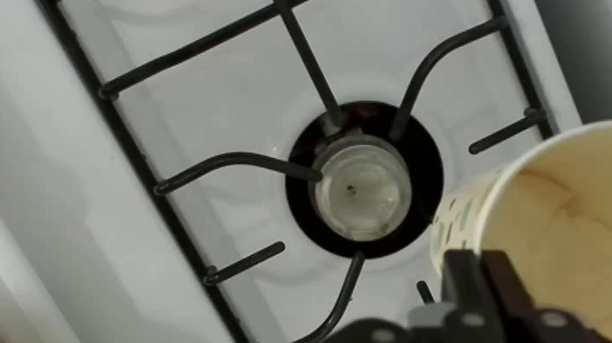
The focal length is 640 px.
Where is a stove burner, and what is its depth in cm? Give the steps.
Location: (365, 209)
Endpoints: (286, 180), (443, 180)
Span in the image = 443 - 286 = 157 px
Actual span ≈ 9.8 cm
Depth = focal length * actual span / span in the image = 640 * 9.8 / 157 = 39.9 cm
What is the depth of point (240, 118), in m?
0.382
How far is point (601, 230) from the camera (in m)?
0.220
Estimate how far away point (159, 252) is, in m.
0.377
